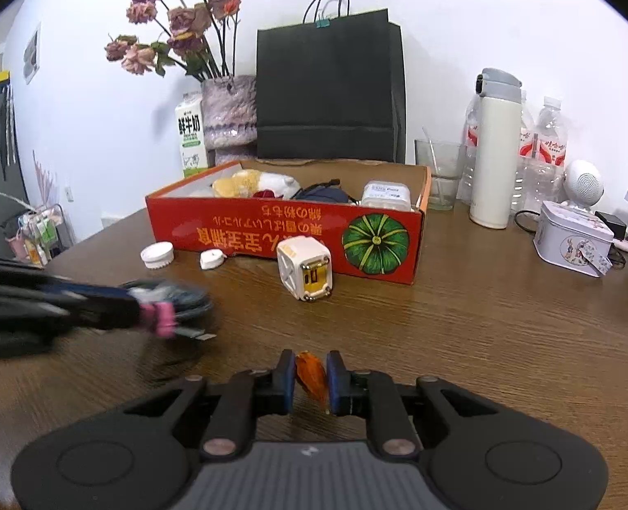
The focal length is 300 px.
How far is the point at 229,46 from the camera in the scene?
50.1 cm

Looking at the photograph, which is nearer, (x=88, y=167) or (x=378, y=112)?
(x=378, y=112)

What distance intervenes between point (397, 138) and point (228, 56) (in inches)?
14.23

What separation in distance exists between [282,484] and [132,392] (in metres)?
0.176

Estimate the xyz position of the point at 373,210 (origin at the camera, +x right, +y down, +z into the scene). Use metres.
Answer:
(0.048, -0.036, 0.242)

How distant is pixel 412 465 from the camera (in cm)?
4.5

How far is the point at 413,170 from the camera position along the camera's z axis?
418 mm

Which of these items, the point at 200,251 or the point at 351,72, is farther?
the point at 351,72

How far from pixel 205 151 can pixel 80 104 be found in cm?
91.9

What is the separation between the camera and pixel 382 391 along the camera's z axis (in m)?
0.081

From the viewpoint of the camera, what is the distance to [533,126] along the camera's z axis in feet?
1.245

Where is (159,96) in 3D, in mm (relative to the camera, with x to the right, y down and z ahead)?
(-439, -474, 716)

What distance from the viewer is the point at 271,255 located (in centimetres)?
30.3

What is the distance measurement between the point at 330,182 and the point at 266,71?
0.246 metres

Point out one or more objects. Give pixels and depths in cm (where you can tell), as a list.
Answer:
- black bag [331,88]: 43.8 cm
- white charger cube [304,272]: 23.7 cm
- tin [573,240]
- white cap [157,255]: 31.2 cm
- brown table [474,338]: 19.8 cm
- red cardboard box [245,235]: 30.2 cm

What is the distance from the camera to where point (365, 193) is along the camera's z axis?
1.244 feet

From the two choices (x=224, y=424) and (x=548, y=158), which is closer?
(x=224, y=424)

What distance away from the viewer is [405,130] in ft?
1.666
